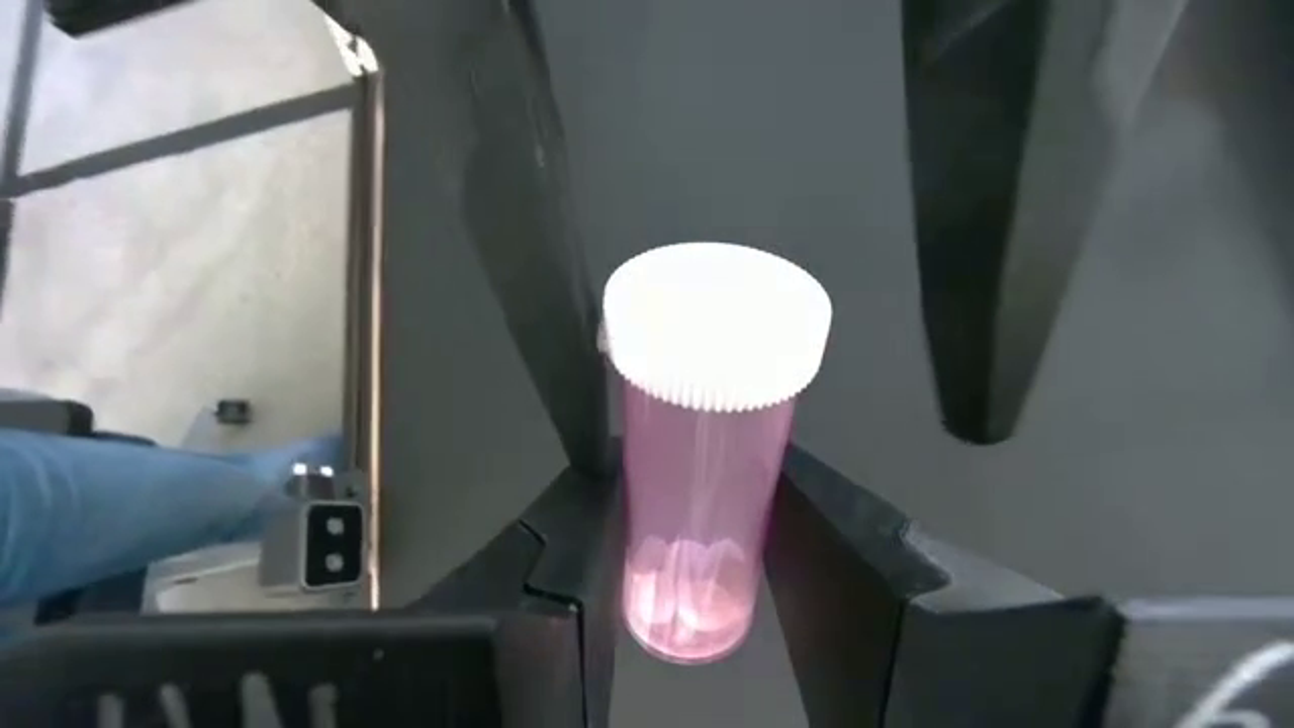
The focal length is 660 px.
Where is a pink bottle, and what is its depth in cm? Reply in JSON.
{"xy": [716, 314], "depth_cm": 7.6}
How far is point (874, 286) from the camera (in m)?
0.333
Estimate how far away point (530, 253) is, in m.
0.075
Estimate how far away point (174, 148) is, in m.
1.662
